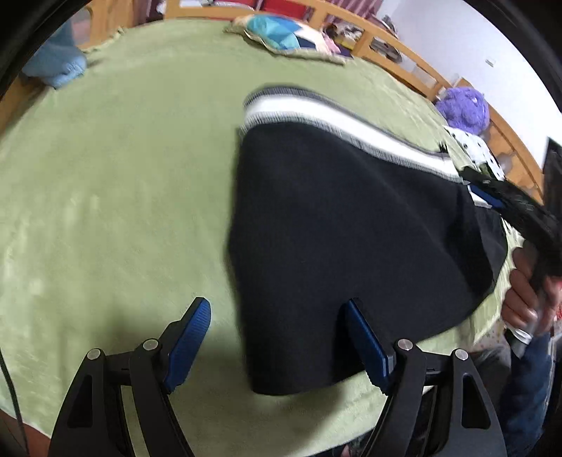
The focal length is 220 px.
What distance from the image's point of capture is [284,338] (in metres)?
0.11

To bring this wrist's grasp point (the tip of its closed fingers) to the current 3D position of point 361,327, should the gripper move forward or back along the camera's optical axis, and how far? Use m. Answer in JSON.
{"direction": "back", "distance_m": 0.040}

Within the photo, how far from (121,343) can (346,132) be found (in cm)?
24.4

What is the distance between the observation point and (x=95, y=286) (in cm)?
10.2

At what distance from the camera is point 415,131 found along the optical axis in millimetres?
440

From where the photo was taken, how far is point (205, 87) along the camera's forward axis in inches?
9.44

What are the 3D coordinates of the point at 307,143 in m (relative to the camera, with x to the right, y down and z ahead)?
(0.023, -0.080, 0.157)

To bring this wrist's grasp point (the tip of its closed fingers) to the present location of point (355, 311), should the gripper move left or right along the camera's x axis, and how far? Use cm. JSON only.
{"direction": "right", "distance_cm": 4.0}

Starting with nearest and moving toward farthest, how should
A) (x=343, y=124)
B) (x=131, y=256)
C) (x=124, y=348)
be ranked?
(x=124, y=348)
(x=131, y=256)
(x=343, y=124)

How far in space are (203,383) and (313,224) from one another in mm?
121

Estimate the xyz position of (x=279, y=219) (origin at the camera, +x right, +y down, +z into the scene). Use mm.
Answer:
(1, -16, 136)

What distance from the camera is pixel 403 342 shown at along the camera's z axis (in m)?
0.07

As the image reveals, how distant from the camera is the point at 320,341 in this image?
0.11 metres

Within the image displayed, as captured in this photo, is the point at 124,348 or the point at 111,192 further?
the point at 111,192

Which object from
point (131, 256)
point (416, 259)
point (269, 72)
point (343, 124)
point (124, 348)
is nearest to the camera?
point (124, 348)

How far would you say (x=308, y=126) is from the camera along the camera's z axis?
0.531ft

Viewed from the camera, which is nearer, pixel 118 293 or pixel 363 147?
pixel 118 293

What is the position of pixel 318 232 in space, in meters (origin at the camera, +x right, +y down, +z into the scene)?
(0.026, -0.007, 0.138)

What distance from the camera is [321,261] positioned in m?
0.13

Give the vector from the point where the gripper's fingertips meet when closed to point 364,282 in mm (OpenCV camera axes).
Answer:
(58, -10, 4)

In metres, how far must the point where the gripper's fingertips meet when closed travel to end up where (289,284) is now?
0.02

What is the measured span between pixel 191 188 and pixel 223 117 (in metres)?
0.12

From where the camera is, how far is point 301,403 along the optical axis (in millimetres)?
114

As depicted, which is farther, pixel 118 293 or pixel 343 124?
pixel 343 124

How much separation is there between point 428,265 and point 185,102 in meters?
0.32

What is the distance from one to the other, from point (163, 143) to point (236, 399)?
0.22 m

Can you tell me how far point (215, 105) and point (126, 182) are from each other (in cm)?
15.2
